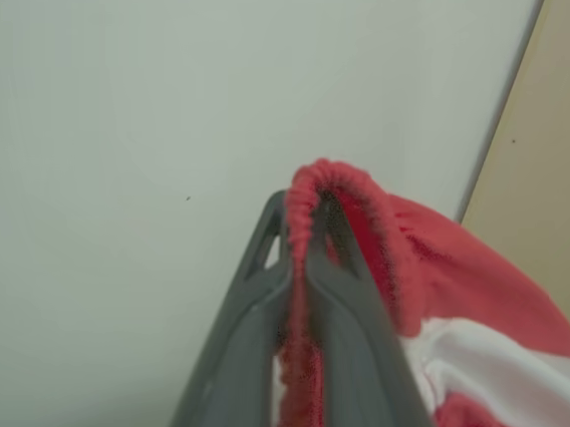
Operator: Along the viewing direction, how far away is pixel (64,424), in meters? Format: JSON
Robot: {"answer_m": 0.632}
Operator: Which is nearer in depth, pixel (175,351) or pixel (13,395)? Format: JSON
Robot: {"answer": "pixel (13,395)"}
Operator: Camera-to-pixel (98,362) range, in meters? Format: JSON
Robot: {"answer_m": 0.638}
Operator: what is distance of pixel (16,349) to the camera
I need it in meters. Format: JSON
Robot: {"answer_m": 0.550}
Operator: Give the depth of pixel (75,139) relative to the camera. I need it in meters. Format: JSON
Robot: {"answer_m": 0.503}
